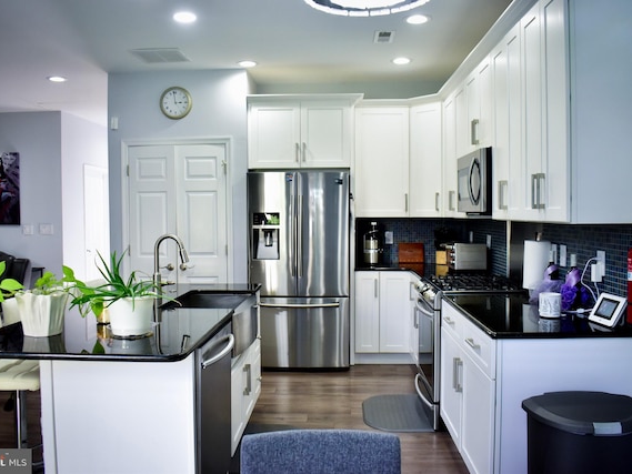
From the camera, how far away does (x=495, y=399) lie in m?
2.15

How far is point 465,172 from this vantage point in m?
3.63

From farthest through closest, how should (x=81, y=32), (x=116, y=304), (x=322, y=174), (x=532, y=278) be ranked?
(x=322, y=174) → (x=81, y=32) → (x=532, y=278) → (x=116, y=304)

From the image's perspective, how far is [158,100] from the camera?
470 cm

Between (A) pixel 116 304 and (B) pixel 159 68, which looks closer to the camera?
(A) pixel 116 304

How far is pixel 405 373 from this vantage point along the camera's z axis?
14.8 feet

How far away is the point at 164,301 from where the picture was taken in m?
2.70

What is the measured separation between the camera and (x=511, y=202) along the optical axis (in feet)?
9.31

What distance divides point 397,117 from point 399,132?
14 cm

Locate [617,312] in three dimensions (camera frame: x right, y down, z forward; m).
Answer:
(1.21, 0.30, 2.17)

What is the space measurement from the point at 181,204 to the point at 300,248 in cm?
116

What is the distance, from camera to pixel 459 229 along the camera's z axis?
512cm

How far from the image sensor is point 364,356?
4802 mm

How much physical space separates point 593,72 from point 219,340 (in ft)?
6.12

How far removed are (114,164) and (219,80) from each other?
120cm

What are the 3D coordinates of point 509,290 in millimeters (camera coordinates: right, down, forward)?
(1162, 321, 3232)

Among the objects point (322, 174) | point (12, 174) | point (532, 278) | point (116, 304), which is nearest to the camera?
point (116, 304)

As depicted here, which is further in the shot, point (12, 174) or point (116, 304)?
point (12, 174)

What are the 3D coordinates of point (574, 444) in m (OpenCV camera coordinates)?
(0.83, 0.67, 1.73)

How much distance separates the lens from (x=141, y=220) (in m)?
4.78

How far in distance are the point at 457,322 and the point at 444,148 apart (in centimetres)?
219

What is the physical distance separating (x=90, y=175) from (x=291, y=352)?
13.4 feet

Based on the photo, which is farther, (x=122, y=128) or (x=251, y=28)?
(x=122, y=128)
